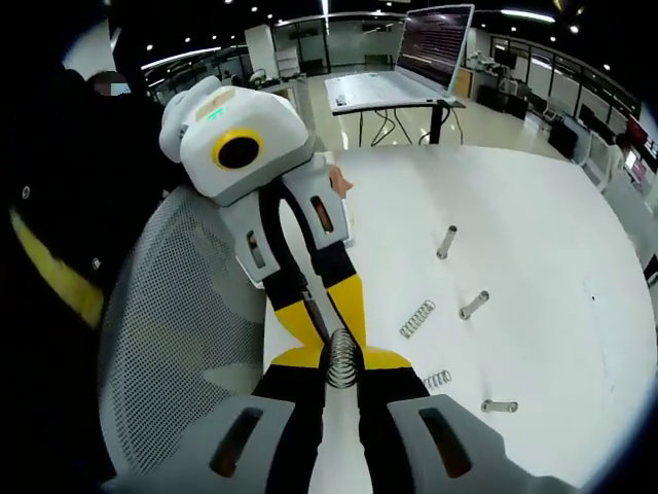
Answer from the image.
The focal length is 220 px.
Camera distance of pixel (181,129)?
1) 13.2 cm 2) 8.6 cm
2
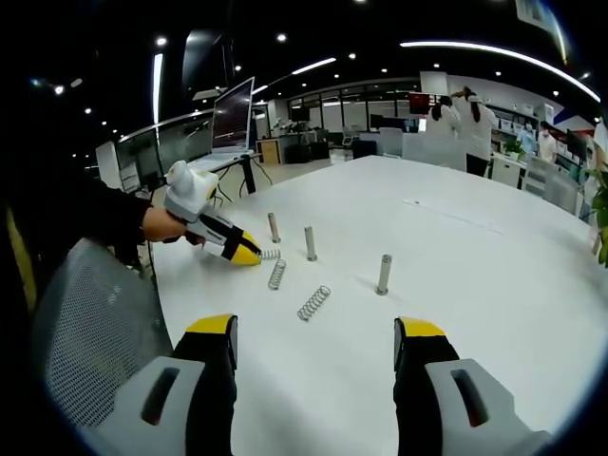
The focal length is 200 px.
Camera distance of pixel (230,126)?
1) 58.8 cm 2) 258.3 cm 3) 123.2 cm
1
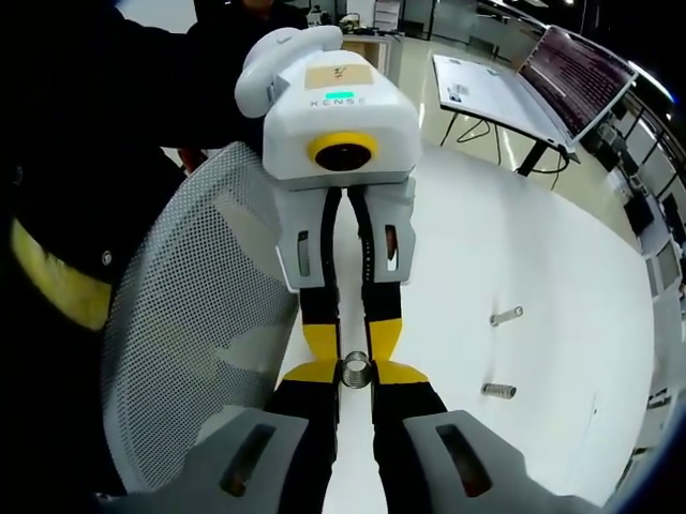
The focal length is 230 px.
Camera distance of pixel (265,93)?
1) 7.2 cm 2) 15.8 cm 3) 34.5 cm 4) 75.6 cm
1
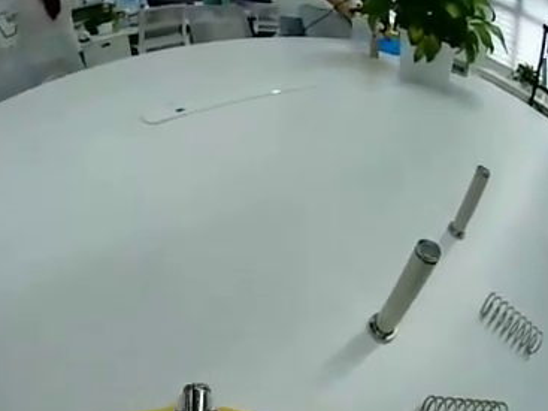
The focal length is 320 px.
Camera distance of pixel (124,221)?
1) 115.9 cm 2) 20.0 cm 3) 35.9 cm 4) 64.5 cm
2
